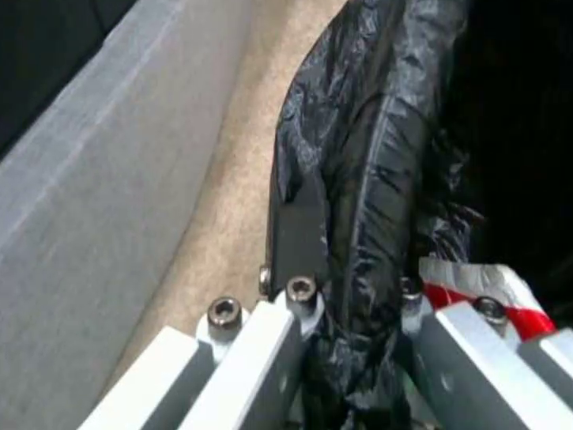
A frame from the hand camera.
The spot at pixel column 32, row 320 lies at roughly 27 cm from the camera.
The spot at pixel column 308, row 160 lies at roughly 13 cm from the camera.
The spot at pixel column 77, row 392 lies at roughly 33 cm from the camera.
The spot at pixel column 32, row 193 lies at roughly 26 cm from the camera.
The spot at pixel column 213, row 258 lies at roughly 47 cm from the camera.
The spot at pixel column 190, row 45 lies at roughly 42 cm from the camera.
